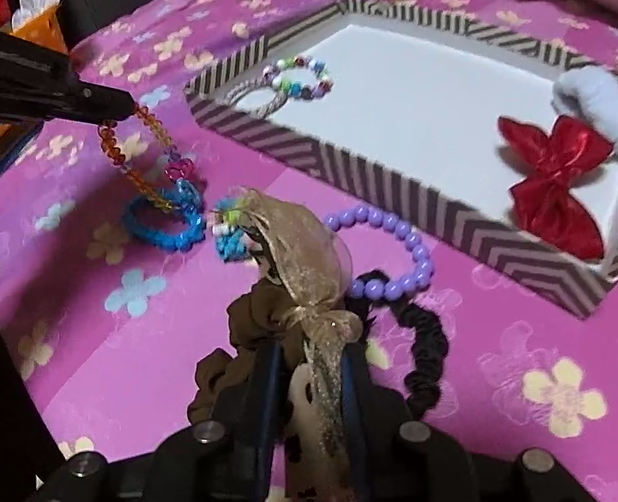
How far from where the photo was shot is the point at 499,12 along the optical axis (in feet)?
1.333

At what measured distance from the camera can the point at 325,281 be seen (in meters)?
0.134

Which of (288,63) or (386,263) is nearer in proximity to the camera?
(386,263)

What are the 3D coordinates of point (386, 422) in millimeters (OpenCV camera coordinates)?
(17, 37, 80)

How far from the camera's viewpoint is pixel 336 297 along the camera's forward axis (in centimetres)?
13.0

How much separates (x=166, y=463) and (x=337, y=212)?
19.6cm

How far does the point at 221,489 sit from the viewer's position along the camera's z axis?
65 millimetres

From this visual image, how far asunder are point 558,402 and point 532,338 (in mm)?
36

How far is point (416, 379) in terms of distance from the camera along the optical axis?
0.549 feet

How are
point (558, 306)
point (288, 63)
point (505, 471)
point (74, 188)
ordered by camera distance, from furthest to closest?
point (288, 63)
point (74, 188)
point (558, 306)
point (505, 471)

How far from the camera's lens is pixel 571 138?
0.214 m

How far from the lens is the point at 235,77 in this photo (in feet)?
1.106

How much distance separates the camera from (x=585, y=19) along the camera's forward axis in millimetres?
389

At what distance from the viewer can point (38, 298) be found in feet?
0.796

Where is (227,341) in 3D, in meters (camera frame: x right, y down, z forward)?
(-0.042, 0.047, 0.203)

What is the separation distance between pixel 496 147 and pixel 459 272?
0.110 meters

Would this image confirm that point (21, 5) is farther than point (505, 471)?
Yes

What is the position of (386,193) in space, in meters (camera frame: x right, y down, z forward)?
(0.043, -0.032, 0.221)

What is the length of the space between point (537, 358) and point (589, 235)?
0.249ft

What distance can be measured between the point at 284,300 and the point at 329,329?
2.0 centimetres

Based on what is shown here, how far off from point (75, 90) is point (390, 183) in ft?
0.576

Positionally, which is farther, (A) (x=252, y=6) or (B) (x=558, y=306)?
(A) (x=252, y=6)

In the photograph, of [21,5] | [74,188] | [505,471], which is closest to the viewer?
[505,471]
